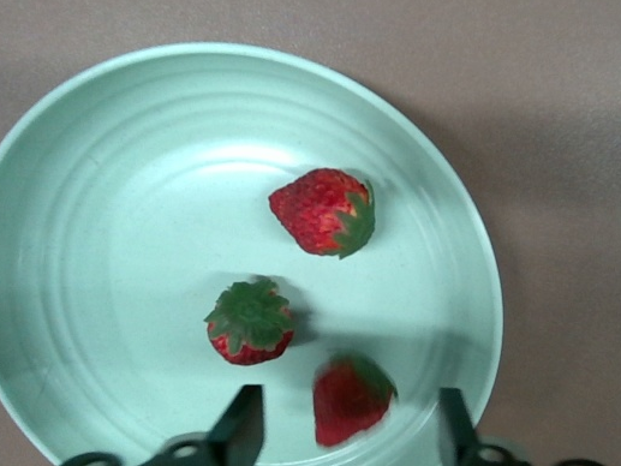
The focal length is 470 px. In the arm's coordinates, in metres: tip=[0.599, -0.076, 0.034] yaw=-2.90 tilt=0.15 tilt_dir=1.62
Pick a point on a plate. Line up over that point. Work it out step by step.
Plate: at (99, 173)
Going straight down, the gripper lands at: (353, 404)
Gap right in the image ≈ -0.096 m
Gap up in the image ≈ 0.087 m
Image right, in the arm's axes = (cos(yaw), sin(yaw)) = (cos(-2.90), sin(-2.90)) = (-0.971, -0.239)
Image up, in the arm's axes = (-sin(yaw), cos(yaw)) = (0.239, -0.971)
Move = gap right * image right + gap up * image up = -0.096 * (-0.971, -0.239) + 0.087 * (0.239, -0.971) = (0.114, -0.062) m
Target = tip + move = (0.599, -0.076) + (0.114, -0.062) = (0.713, -0.138) m
Distance to move = sqrt(0.114^2 + (-0.062)^2) = 0.130 m
Lined up already (within 0.02 m)? 0.130 >= 0.02, so no
